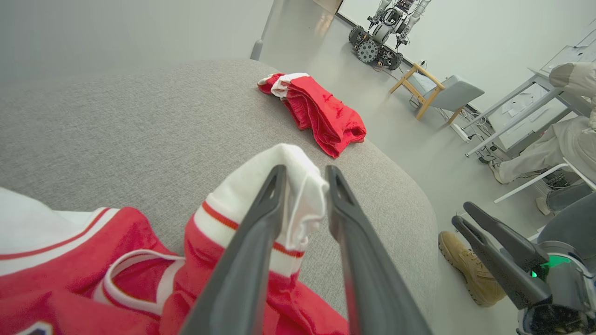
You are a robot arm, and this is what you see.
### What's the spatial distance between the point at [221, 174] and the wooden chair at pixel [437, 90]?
205.1 cm

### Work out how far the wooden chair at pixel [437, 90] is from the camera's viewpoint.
179.1 cm

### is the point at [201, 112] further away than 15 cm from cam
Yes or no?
yes

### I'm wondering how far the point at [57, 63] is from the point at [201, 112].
40.4 cm

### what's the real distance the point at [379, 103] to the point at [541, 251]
187.7 cm

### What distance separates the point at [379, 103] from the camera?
191.7 cm

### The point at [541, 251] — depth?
19.3 cm

